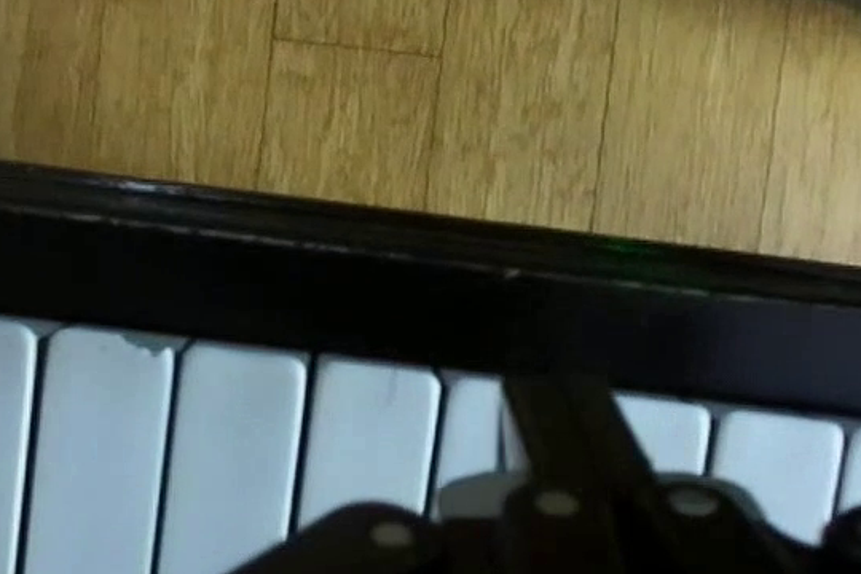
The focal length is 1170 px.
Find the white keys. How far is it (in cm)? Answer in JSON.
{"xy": [231, 452], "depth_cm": 20.5}
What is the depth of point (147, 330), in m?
0.213
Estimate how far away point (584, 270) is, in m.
0.215
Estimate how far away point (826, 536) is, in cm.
12.3
